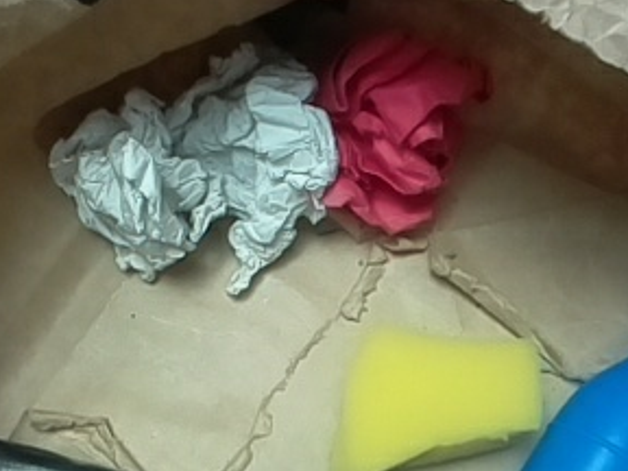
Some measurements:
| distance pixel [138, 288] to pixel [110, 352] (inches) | 0.9 |
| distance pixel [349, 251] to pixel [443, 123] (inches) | 2.1 |
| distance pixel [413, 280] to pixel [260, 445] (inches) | 2.8 |
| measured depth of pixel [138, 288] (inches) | 8.9 |
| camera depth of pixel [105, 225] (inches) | 8.4 |
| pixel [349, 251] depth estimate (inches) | 9.2 |
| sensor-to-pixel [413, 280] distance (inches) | 9.0 |
